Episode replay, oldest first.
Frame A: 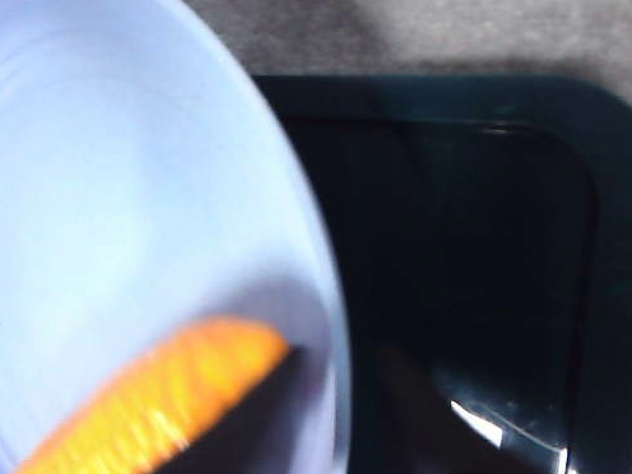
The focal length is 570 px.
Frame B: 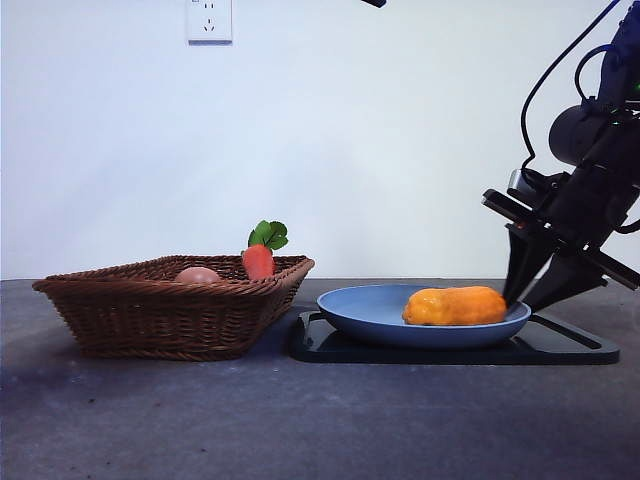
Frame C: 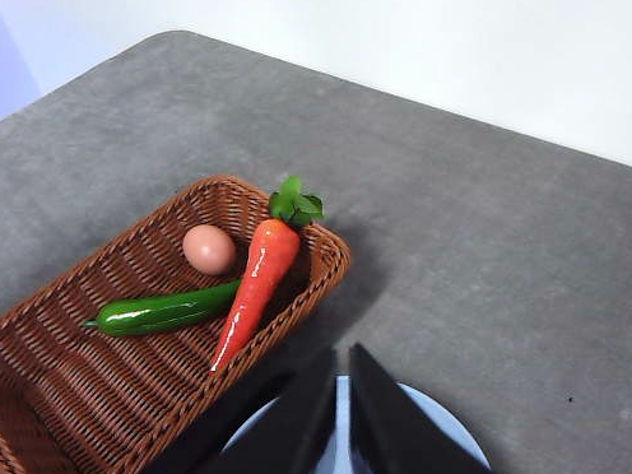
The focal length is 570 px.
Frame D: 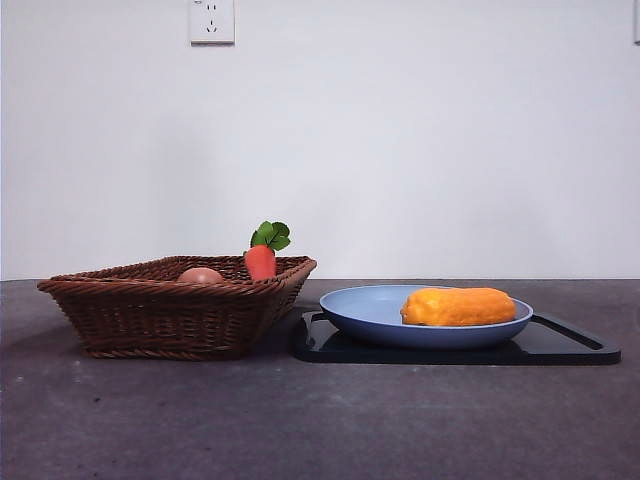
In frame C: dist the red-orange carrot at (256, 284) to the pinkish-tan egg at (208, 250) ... 3.2 inches
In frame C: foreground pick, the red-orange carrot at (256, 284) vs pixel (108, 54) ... the red-orange carrot at (256, 284)
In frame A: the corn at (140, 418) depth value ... 4.6 inches
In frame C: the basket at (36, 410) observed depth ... 18.8 inches
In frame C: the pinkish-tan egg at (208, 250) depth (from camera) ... 20.9 inches
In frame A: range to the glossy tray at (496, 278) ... 4.7 inches
